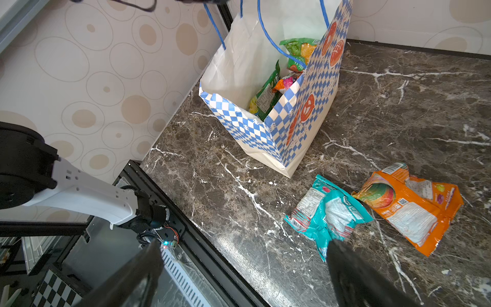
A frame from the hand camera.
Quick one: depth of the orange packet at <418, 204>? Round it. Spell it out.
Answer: thirty-one centimetres
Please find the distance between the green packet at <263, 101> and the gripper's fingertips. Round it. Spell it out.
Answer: forty-one centimetres
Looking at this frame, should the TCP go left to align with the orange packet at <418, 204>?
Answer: no
